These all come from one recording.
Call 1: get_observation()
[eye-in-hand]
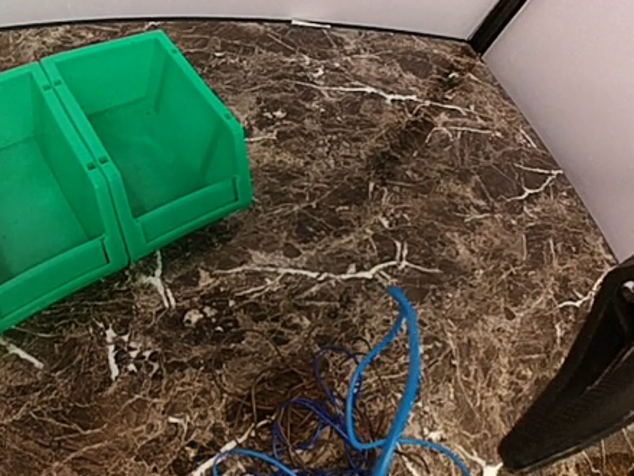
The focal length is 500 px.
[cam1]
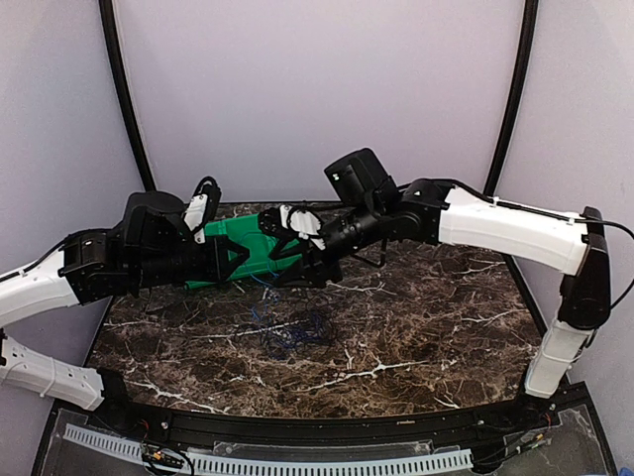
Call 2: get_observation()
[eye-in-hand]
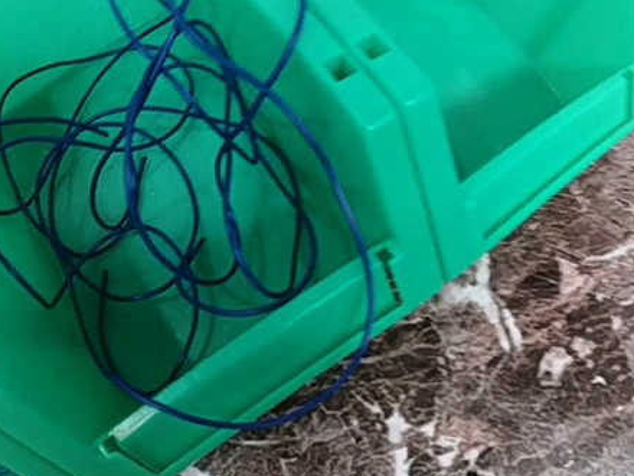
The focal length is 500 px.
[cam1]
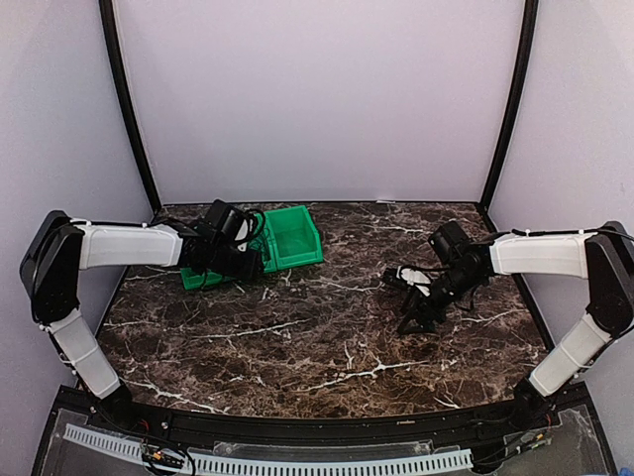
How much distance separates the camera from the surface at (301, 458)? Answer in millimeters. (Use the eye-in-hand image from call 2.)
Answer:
Close to 164 mm.
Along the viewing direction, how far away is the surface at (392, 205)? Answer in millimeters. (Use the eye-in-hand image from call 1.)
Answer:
The surface at (392, 205) sits about 520 mm away.
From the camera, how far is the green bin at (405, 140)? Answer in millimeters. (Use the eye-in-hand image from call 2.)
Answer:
I'd say 115 mm.
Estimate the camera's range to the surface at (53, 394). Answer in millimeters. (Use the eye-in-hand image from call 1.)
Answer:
303 mm, roughly.
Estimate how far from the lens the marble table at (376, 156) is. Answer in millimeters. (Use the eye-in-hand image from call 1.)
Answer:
About 554 mm.
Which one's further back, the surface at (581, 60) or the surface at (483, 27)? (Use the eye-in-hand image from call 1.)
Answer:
It's the surface at (483, 27).
